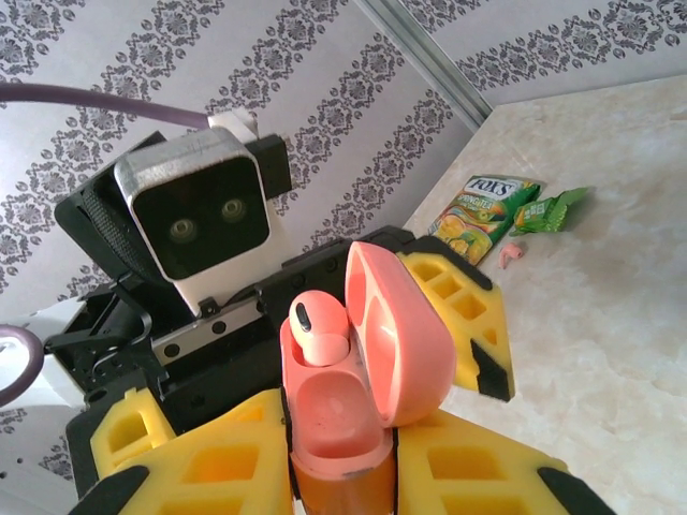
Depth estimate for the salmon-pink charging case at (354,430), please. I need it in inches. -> 3.1 inches from the camera.
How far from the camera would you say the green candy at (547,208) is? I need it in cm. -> Looks like 45.3 centimeters.
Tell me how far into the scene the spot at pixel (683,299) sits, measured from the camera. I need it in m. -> About 0.311 meters.
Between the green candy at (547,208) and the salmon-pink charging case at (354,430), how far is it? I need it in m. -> My estimate is 0.442 meters.
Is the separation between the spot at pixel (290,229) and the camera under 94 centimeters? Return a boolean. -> True
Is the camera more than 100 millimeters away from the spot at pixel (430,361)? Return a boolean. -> False
